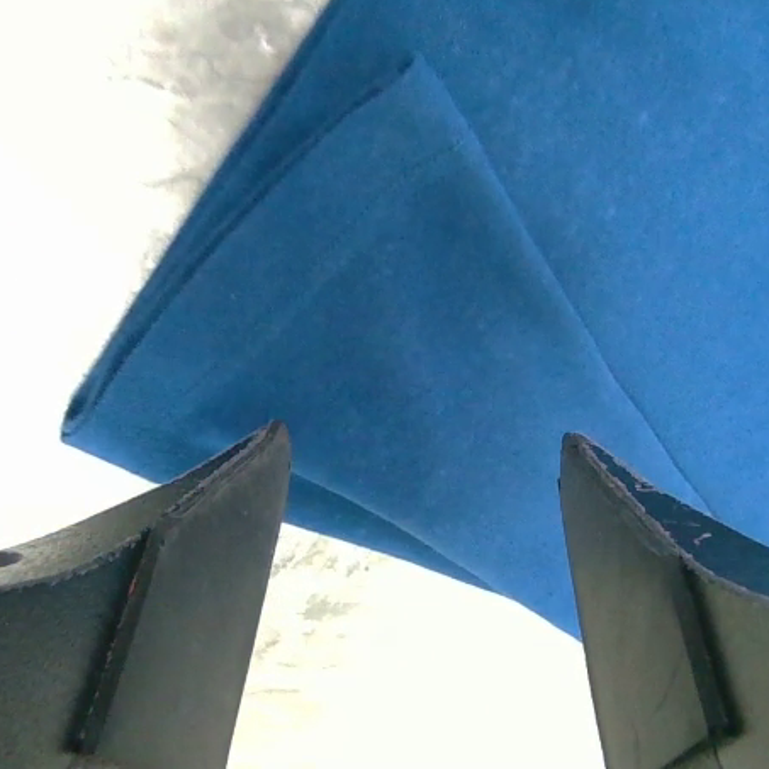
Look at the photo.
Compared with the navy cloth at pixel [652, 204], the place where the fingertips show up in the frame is lower.
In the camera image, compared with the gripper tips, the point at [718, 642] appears lower.
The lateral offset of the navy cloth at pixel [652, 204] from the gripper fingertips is 6.5 cm right.
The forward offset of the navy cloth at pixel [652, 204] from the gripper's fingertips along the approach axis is 8.1 cm.
